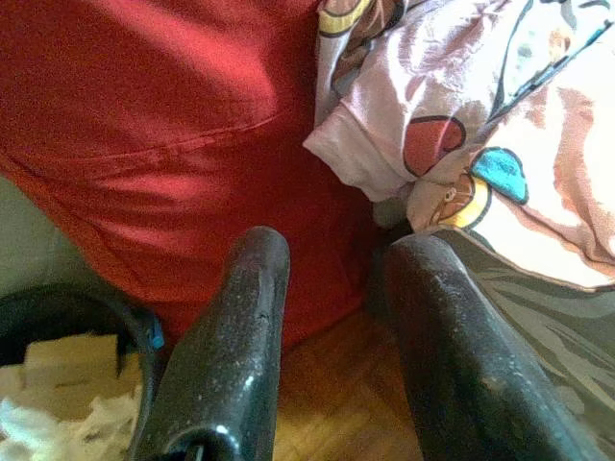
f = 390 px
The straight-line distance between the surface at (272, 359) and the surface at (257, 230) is 4.2 cm.
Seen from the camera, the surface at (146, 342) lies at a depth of 39.0 cm.
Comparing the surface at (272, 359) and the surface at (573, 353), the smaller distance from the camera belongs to the surface at (272, 359).
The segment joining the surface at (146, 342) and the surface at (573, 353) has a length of 39.6 cm.
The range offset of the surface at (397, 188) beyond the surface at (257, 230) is 28.0 cm.
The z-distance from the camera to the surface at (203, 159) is 33.3 cm.
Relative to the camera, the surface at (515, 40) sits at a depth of 31.9 cm.
